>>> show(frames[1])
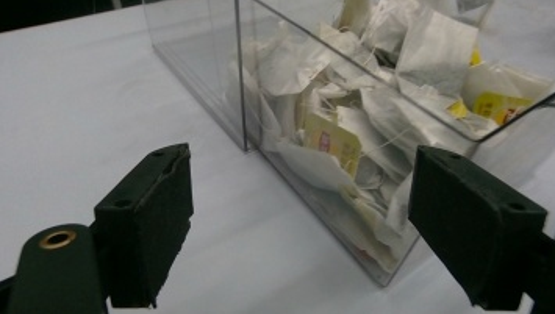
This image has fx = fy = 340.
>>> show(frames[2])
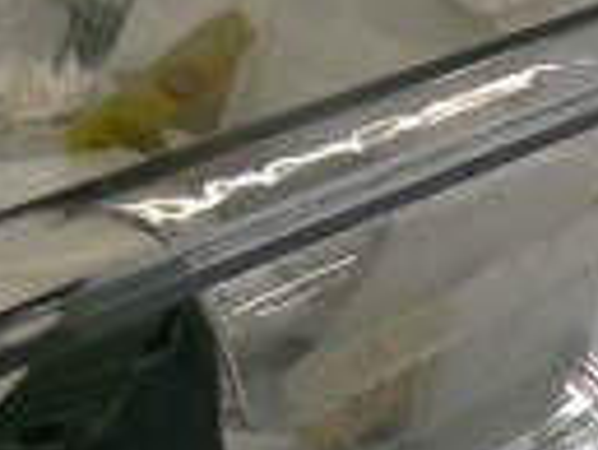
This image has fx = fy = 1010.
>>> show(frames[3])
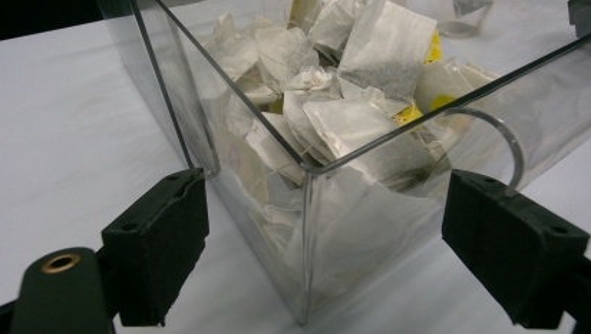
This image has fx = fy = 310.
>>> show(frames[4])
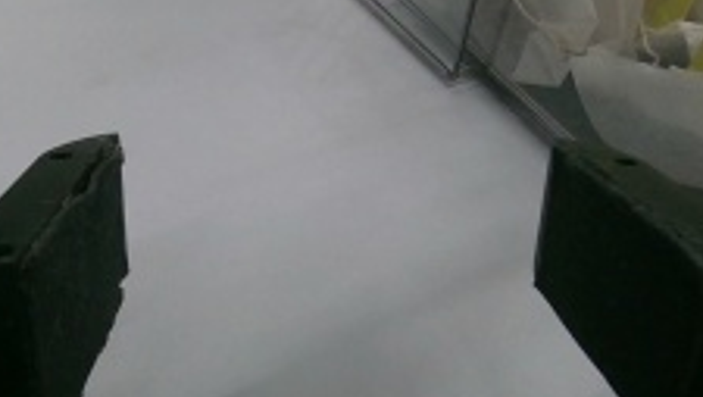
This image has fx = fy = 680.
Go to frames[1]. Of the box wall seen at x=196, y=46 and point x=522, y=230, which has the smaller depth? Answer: Point x=522, y=230
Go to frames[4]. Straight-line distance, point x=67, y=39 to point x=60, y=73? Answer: 1.5 cm
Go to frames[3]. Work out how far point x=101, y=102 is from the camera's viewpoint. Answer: 24.4 cm
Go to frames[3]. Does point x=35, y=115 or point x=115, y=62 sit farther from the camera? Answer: Point x=115, y=62
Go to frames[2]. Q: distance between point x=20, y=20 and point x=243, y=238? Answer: 12.1 cm
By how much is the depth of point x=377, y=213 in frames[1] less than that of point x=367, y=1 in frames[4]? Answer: 5.8 cm
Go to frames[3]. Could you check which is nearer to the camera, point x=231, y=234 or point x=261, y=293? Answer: Point x=261, y=293
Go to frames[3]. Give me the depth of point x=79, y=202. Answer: 17.3 cm
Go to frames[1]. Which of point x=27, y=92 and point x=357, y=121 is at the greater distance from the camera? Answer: Point x=27, y=92
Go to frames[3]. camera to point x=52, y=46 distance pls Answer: 31.8 cm
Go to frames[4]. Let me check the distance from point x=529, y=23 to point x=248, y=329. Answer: 9.3 cm
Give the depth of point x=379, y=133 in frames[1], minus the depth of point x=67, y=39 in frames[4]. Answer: -2.7 cm
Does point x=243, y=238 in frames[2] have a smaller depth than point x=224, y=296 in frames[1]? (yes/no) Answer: Yes
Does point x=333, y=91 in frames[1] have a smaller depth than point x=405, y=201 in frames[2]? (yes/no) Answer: No
